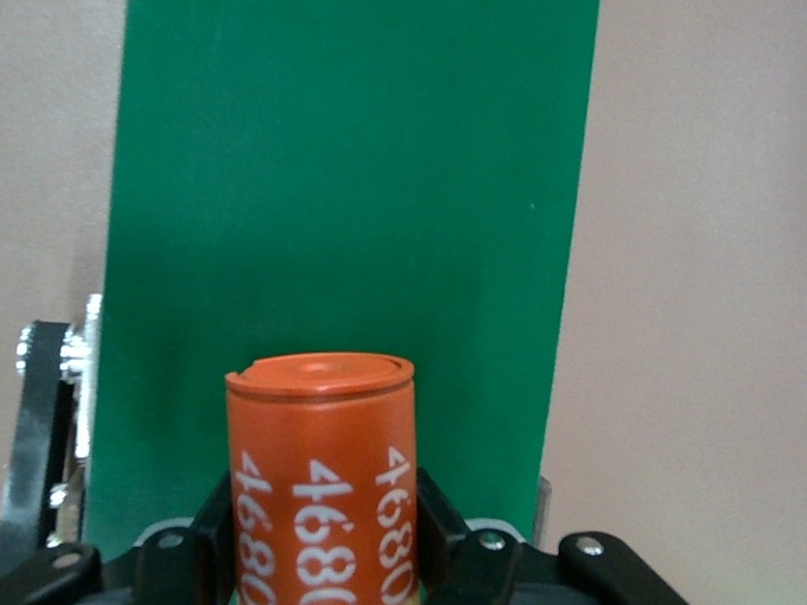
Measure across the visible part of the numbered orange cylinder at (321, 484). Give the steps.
Physical size: about 4.0 cm
Endpoints: (233, 486), (414, 482)
Size in pixels = sqrt((414 - 233)^2 + (486 - 482)^2) = 181 px
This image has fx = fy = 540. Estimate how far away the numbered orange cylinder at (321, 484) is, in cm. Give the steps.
Distance = focal length * physical size / size in pixels = 540 * 4.0 / 181 = 11.9 cm
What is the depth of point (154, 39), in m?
0.151
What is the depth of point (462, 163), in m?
0.177
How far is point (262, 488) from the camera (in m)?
0.112
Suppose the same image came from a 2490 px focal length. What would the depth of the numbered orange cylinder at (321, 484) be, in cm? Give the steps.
Distance = focal length * physical size / size in pixels = 2490 * 4.0 / 181 = 55.0 cm
